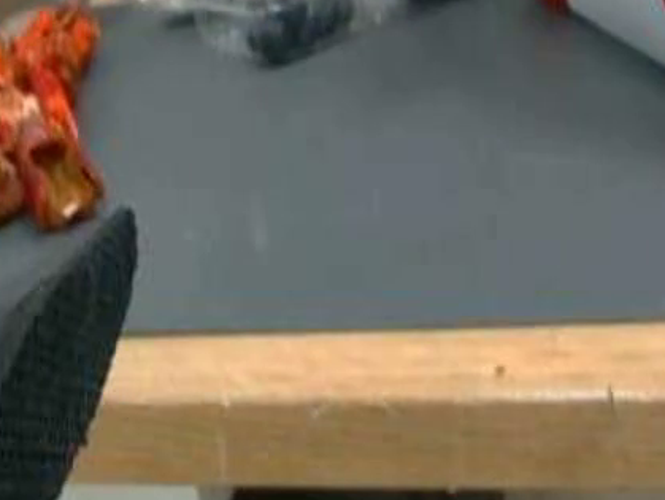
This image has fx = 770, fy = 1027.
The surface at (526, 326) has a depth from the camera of 0.212 m.
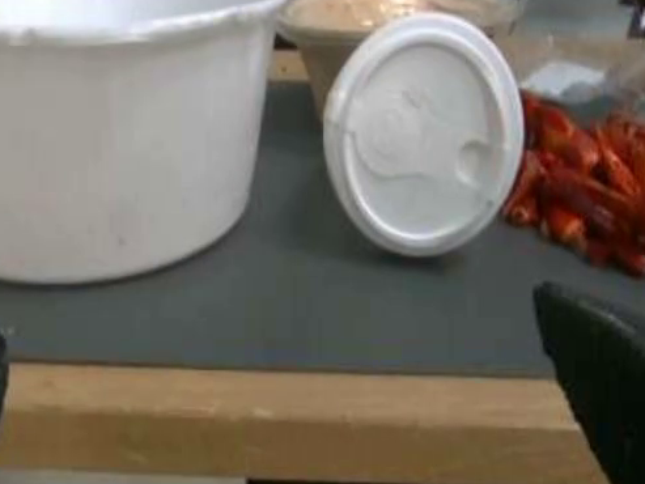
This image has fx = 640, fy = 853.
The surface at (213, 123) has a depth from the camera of 0.293 m.
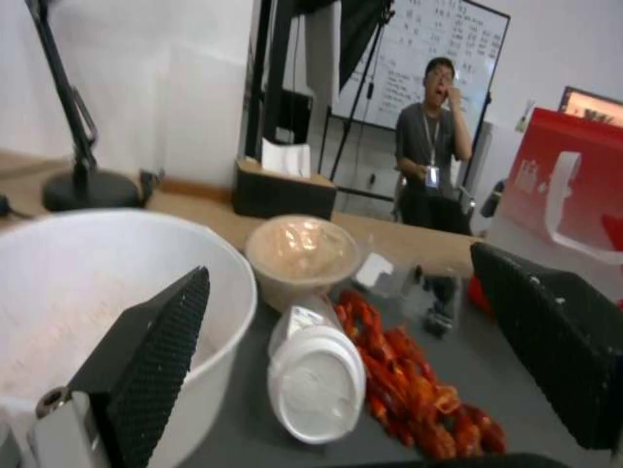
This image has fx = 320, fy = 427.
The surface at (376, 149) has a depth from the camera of 3.006 m.
